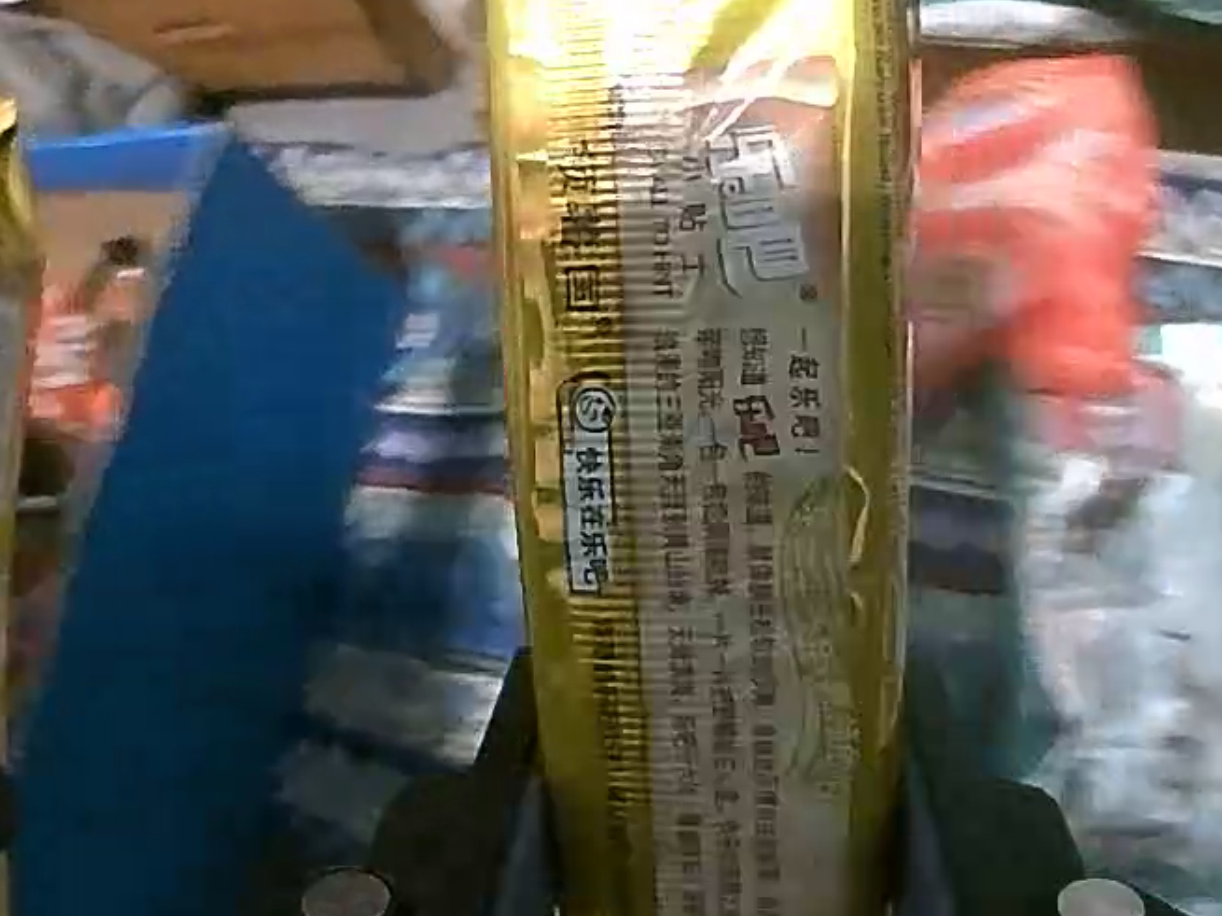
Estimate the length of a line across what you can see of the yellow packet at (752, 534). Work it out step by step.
Real size ≈ 3.1 cm
Endpoints: (520, 527), (904, 539)
Apparent size = √((904 - 520)² + (539 - 527)²) = 384 px
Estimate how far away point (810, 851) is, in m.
0.091
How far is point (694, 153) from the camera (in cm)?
8.5
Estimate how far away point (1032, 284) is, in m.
0.280
